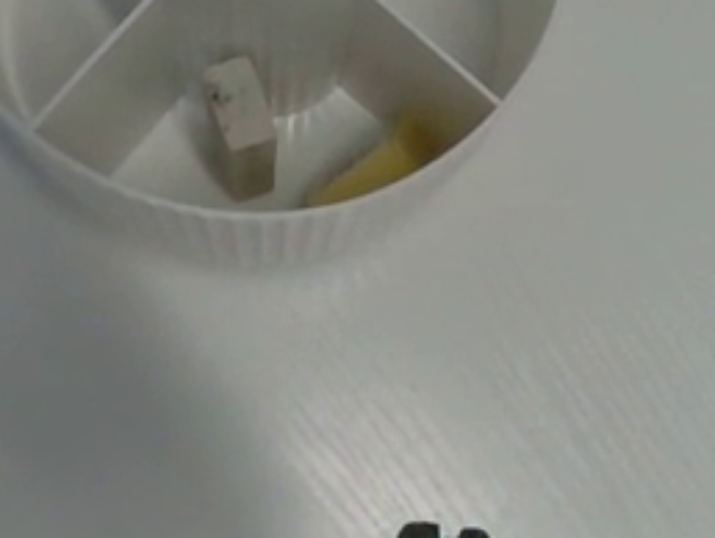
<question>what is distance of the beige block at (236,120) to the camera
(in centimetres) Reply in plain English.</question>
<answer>The beige block at (236,120) is at a depth of 26.7cm.</answer>
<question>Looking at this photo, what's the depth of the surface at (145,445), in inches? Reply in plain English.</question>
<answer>The surface at (145,445) is at a depth of 12.6in.</answer>
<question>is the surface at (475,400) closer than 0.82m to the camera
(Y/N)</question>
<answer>Y</answer>
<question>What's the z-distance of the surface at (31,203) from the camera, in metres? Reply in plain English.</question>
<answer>The surface at (31,203) is at a depth of 0.330m.</answer>
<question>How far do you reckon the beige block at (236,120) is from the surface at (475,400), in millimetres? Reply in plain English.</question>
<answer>The straight-line distance between the beige block at (236,120) and the surface at (475,400) is 117mm.</answer>
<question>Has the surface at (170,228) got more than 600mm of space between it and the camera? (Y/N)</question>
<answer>N</answer>
